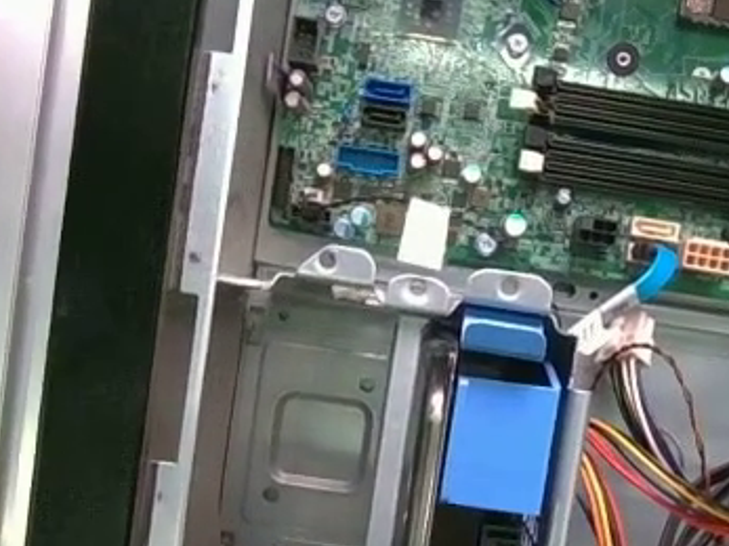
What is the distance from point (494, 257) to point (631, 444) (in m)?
0.085

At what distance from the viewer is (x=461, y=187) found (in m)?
0.309

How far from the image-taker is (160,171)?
155mm

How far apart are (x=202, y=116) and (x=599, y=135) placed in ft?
0.609

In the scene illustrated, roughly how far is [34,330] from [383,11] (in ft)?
0.595

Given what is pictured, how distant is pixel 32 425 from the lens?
0.334 meters

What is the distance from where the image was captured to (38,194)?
1.111 ft

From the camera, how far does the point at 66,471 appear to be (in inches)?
6.05

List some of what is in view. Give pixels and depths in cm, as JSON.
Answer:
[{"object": "disk", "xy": [498, 442], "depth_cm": 16.6}]

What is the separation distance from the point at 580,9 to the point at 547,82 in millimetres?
38

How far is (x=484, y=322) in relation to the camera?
6.34 inches

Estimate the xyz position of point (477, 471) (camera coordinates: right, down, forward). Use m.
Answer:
(0.023, 0.041, 0.166)

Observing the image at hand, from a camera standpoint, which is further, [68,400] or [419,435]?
[419,435]

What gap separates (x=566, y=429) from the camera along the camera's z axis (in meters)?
0.174

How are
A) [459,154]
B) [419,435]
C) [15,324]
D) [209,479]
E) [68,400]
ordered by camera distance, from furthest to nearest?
[15,324], [459,154], [209,479], [419,435], [68,400]

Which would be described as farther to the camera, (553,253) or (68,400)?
(553,253)

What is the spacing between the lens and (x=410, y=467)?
173mm

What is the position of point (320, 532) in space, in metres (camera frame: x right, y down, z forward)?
(-0.018, 0.103, 0.323)
